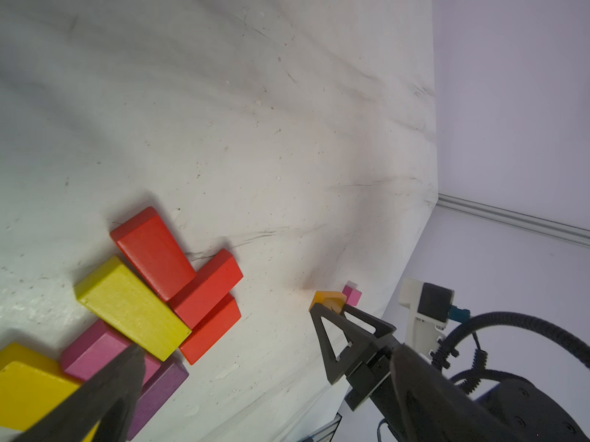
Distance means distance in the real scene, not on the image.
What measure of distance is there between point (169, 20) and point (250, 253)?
0.589ft

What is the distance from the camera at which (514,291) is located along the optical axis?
744 millimetres

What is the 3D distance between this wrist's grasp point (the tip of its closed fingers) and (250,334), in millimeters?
215

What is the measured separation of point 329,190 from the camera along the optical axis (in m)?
0.324

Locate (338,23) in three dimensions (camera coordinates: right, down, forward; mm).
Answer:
(40, -177, 241)

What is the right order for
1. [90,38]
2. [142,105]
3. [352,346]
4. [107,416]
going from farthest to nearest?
[352,346] → [142,105] → [90,38] → [107,416]

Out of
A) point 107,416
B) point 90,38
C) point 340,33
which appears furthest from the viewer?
point 340,33

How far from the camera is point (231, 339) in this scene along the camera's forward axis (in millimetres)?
265

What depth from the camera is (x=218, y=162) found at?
18.6cm

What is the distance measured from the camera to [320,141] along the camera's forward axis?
0.911 feet

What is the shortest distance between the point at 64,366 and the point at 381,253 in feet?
1.798

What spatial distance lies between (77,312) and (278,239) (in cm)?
17.9

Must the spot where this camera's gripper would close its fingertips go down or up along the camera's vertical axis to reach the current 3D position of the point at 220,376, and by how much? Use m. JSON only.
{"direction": "down", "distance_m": 0.113}

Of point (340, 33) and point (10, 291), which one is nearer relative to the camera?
point (10, 291)

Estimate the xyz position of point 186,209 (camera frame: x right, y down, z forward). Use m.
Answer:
(-0.081, -0.008, 0.178)

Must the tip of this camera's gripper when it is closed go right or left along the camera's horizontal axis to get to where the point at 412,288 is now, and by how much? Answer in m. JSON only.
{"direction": "right", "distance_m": 0.133}

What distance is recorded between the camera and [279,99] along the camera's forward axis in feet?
0.701

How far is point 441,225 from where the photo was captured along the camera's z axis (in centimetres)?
85.6

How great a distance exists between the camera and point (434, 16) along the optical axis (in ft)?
1.310

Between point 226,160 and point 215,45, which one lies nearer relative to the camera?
point 215,45

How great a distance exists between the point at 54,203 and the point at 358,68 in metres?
0.303

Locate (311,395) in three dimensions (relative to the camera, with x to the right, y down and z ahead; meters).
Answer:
(0.030, 0.338, 0.524)

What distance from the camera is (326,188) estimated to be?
0.317m

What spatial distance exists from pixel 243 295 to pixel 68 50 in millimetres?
220

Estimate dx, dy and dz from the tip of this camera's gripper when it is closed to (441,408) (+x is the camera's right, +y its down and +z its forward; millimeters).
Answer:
(51, 0, -20)

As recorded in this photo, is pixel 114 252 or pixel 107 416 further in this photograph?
pixel 114 252

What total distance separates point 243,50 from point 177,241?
140 millimetres
